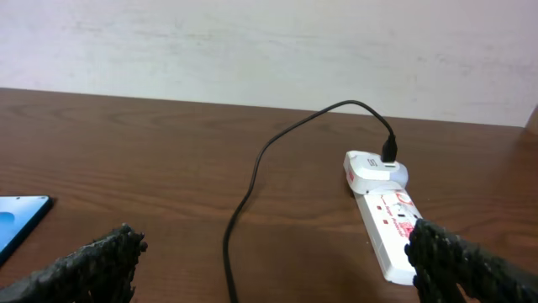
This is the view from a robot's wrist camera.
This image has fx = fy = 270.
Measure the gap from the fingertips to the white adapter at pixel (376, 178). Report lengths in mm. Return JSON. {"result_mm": 264}
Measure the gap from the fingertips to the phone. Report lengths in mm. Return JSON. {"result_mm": 354}
